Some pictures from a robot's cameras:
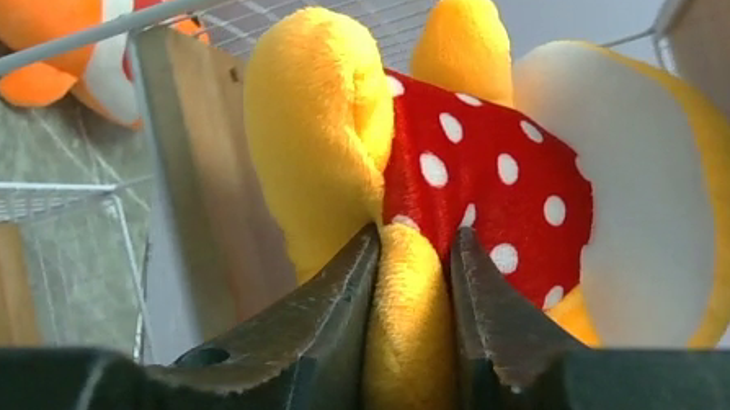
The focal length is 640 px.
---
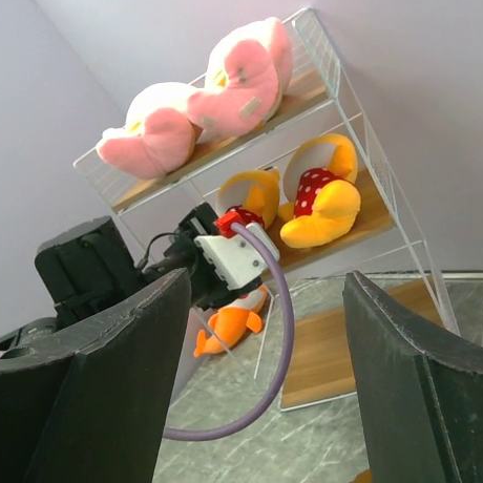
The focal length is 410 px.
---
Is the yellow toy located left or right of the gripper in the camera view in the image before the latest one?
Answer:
right
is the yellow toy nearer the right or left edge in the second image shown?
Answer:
right
